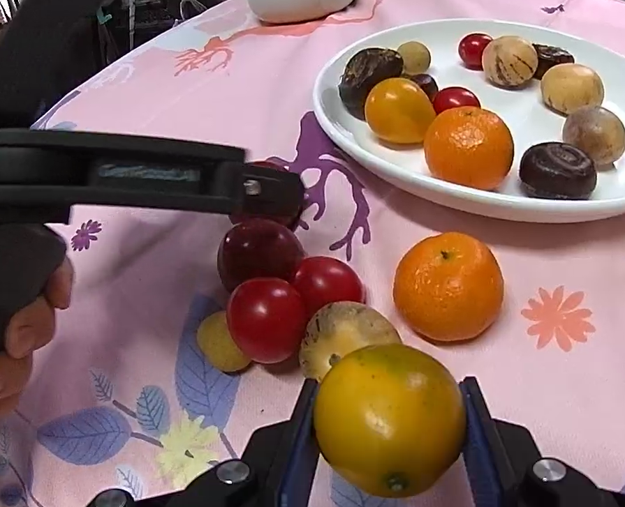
Find which of the yellow-orange citrus fruit at 390,420 and the point at 568,366 lies farther from the camera. Reply in plain English.

The point at 568,366.

Does the speckled fruit at 347,333 fall at a range of less than 300 millimeters from the camera? (yes/no)

yes

How far is the point at 343,369 from me, looking through this camera? Reply in plain English.

Somewhere near 102 millimeters.

What's the camera depth reading for the point at 228,454? Reply in plain English.

157 millimeters from the camera.

What's the camera depth reading for the point at 71,348? Reply in plain English.

210 millimeters from the camera.

